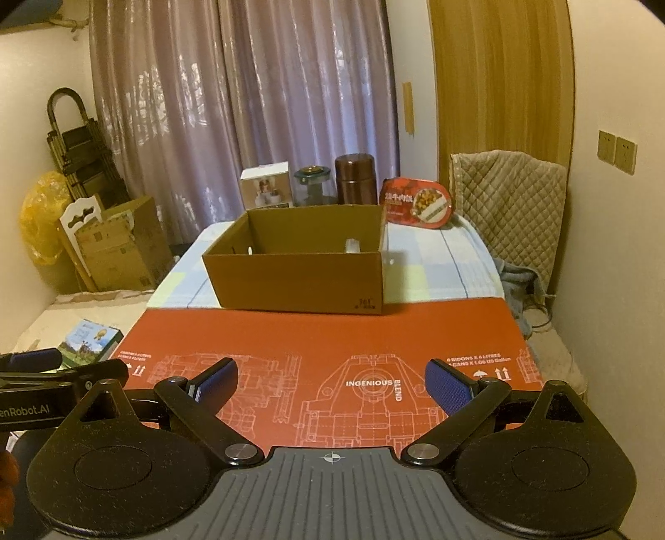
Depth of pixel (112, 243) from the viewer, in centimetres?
117.3 cm
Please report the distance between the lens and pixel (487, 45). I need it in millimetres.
594 mm
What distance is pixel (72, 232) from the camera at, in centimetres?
115.0 cm
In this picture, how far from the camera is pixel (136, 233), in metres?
1.184 m
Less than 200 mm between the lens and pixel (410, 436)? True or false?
false
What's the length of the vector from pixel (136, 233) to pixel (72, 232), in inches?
17.4 in
